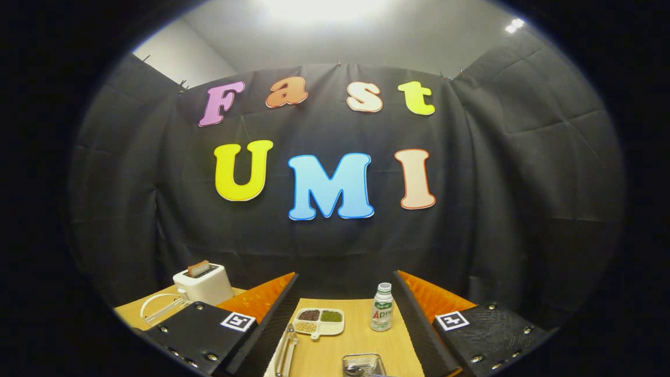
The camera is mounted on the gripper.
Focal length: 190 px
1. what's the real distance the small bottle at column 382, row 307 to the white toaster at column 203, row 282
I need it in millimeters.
540 millimeters.
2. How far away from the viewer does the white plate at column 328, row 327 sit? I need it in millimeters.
417 millimeters.
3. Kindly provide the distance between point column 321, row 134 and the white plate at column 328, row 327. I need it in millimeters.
828 millimeters.
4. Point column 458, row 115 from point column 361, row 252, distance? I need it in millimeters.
920 millimeters.
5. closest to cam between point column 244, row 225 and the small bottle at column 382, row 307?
The small bottle at column 382, row 307.
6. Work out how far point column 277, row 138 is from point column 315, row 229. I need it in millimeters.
482 millimeters.
